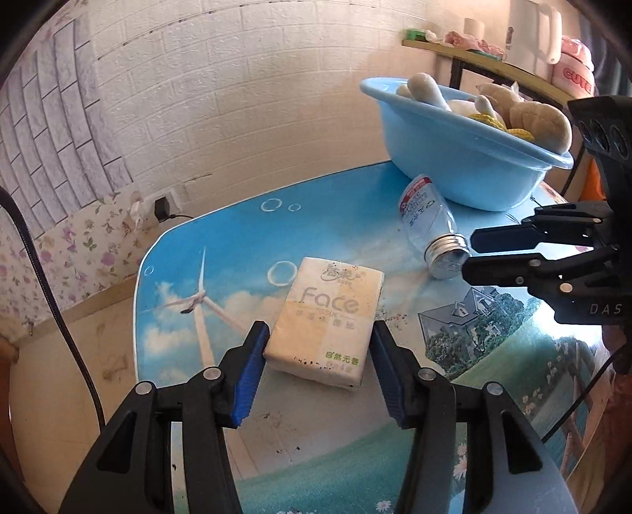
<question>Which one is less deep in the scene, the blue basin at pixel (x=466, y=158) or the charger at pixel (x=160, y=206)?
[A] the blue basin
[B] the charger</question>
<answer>[A]</answer>
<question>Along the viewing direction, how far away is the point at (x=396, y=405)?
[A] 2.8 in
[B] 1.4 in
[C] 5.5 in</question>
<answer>[A]</answer>
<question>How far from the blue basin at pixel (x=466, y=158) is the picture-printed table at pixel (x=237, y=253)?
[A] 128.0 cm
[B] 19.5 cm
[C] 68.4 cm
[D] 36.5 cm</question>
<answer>[B]</answer>
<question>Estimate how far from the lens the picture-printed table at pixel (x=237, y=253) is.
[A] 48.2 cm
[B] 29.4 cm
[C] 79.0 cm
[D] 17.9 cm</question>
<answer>[D]</answer>
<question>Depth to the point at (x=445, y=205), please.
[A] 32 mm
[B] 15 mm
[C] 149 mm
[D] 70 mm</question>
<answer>[C]</answer>
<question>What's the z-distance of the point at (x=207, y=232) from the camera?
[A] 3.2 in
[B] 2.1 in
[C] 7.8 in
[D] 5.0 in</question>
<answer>[C]</answer>
